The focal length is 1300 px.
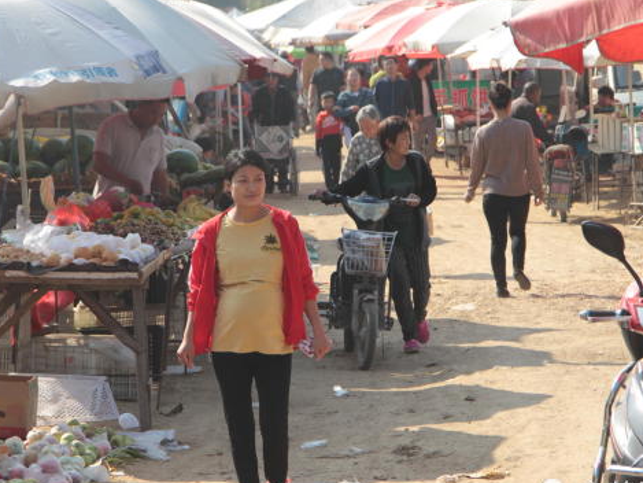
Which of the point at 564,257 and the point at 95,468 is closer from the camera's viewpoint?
the point at 95,468

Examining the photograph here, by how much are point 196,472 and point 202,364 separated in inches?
119

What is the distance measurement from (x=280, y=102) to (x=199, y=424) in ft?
44.6

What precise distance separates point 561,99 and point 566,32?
2122cm

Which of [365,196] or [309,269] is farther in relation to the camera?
[365,196]

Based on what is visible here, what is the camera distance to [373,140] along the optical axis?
43.2 feet

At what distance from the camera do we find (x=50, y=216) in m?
9.08

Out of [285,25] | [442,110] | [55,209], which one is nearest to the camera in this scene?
[55,209]

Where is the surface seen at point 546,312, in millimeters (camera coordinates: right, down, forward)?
(2038, 640, 11773)

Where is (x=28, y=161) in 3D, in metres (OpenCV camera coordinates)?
(-3.16, -0.86, 13.94)

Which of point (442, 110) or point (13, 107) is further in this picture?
point (442, 110)

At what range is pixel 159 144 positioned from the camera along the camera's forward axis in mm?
10895

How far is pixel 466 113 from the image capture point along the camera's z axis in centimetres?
2588

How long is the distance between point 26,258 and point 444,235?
400 inches

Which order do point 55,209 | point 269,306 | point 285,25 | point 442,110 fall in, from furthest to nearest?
1. point 285,25
2. point 442,110
3. point 55,209
4. point 269,306

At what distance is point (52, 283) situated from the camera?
7.81 m

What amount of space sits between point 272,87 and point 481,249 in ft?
22.0

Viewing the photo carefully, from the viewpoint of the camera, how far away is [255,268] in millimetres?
5866

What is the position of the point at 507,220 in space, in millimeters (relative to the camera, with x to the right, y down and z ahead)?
(1802, -205, 12548)

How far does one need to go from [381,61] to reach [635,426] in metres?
28.8

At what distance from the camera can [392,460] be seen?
737 centimetres

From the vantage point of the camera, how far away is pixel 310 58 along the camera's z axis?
3706 centimetres

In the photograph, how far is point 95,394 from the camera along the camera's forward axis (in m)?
8.22
